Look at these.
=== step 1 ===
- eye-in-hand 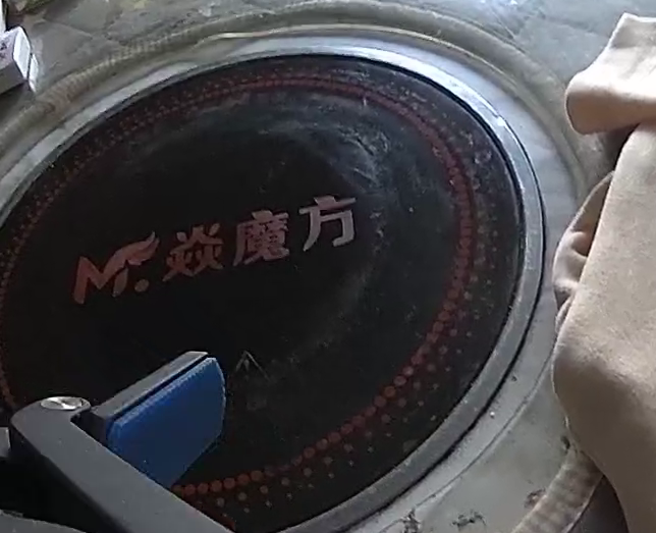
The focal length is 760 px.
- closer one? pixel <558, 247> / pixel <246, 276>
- Pixel <558, 247>
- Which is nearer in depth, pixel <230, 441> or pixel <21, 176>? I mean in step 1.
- Pixel <230, 441>
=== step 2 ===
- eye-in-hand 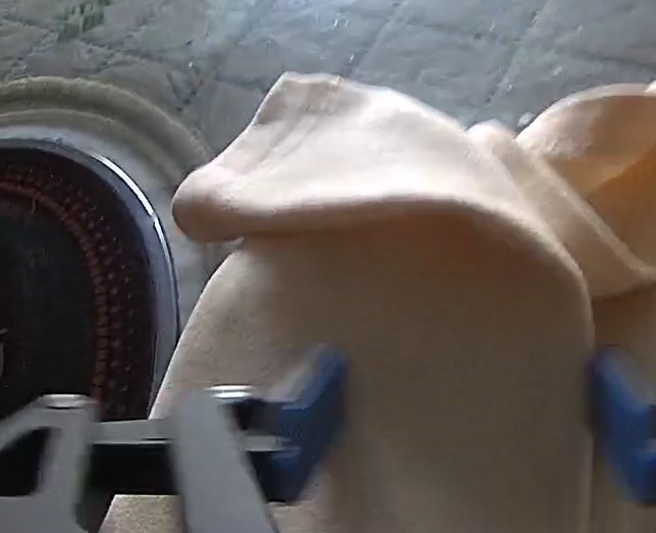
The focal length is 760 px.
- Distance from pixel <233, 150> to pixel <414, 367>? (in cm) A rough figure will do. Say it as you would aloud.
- Ten centimetres
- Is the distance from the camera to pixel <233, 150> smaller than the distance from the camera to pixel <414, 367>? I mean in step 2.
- Nope
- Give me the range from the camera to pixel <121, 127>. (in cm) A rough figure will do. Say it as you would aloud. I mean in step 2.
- Thirty centimetres
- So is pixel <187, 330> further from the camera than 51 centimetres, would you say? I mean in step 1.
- Nope
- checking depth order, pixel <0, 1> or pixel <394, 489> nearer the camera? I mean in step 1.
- Pixel <394, 489>
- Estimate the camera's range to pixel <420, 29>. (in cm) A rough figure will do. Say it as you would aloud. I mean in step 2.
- Twenty-nine centimetres
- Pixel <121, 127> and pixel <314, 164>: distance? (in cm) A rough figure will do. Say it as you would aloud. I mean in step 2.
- Twelve centimetres
